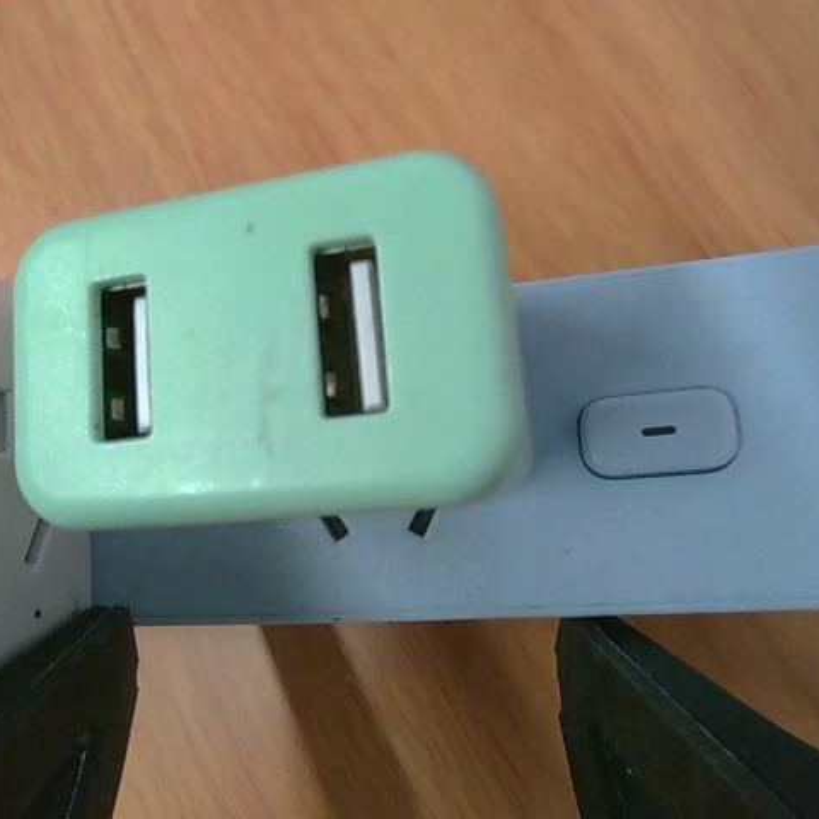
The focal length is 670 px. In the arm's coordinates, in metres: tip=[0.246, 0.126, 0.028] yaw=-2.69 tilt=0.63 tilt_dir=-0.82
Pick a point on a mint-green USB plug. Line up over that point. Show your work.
Mint-green USB plug: at (268, 331)
Spot straight below the gripper: (370, 618)
Gap right in the image ≈ 0.005 m, ignoring height (the point only appears left of the landing spot because of the viewpoint)
Gap up in the image ≈ 0.032 m
Image right, in the arm's axes = (cos(yaw), sin(yaw)) = (cos(-2.69), sin(-2.69)) = (-0.900, -0.436)
Image up, in the arm's axes = (-sin(yaw), cos(yaw)) = (0.436, -0.900)
Move = gap right × image right + gap up × image up = 0.005 × (-0.900, -0.436) + 0.032 × (0.436, -0.900) = (0.009, -0.031) m
Target = tip + move = (0.246, 0.126) + (0.009, -0.031) = (0.255, 0.095) m
Distance to move = √(0.009² + (-0.031)²) = 0.032 m
Already lined up (within 0.02 m)? 0.032 ≥ 0.02, so no
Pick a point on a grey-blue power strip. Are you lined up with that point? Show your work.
Grey-blue power strip: at (753, 529)
Spot straight below the gripper: (370, 618)
Gap right in the image ≈ 0.050 m
Gap up in the image ≈ 0.017 m
Image right, in the arm's axes = (cos(yaw), sin(yaw)) = (cos(-2.69), sin(-2.69)) = (-0.900, -0.436)
Image up, in the arm's axes = (-sin(yaw), cos(yaw)) = (0.436, -0.900)
Move = gap right × image right + gap up × image up = 0.050 × (-0.900, -0.436) + 0.017 × (0.436, -0.900) = (-0.038, -0.037) m
Target = tip + move = (0.246, 0.126) + (-0.038, -0.037) = (0.208, 0.089) m
Distance to move = √((-0.038)² + (-0.037)²) = 0.053 m
Lined up (within 0.02 m)? 0.053 ≥ 0.02, so no
